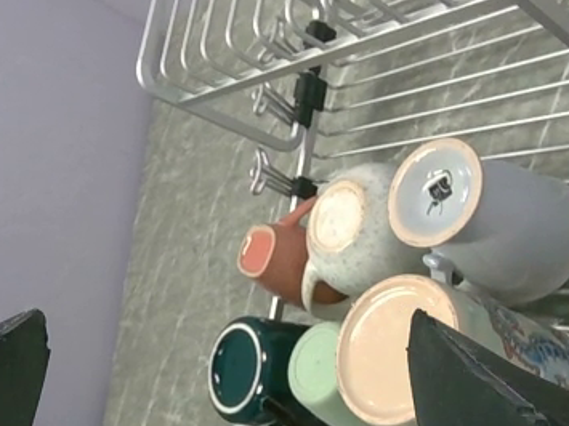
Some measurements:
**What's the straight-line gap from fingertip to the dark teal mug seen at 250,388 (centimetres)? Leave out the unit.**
32.1

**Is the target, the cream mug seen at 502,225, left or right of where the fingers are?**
right

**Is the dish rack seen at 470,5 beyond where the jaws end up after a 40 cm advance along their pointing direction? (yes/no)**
No

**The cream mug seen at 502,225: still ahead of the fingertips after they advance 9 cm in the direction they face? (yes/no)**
Yes

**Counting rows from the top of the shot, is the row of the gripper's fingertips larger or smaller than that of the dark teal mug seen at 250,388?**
Smaller

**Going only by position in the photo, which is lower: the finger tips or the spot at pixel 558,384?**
The spot at pixel 558,384

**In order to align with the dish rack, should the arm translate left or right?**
right

